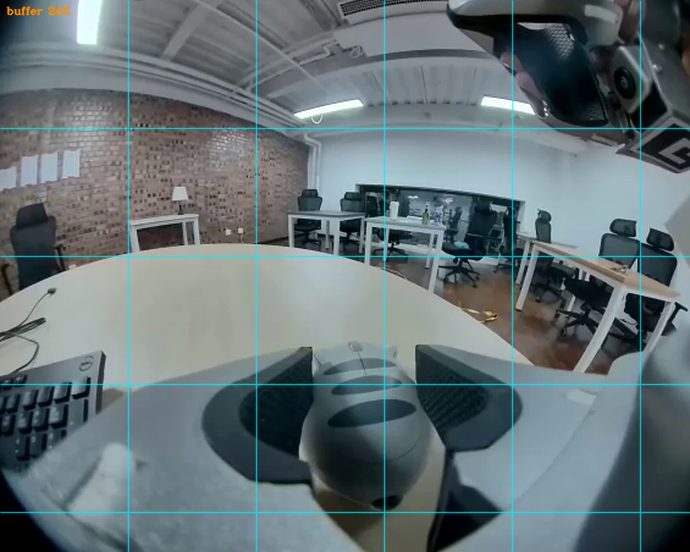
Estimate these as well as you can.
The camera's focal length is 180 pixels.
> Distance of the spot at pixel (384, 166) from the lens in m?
3.46 m
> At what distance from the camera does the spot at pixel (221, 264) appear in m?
0.38 m
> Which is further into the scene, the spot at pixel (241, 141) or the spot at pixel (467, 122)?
The spot at pixel (241, 141)
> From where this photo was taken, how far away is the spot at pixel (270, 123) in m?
2.80 m
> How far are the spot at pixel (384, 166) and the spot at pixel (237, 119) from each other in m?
2.97 m
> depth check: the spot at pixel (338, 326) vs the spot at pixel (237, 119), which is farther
The spot at pixel (237, 119)
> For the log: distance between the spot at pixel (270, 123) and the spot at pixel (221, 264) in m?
3.97 m
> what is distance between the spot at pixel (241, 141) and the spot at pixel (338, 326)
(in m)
3.78 m
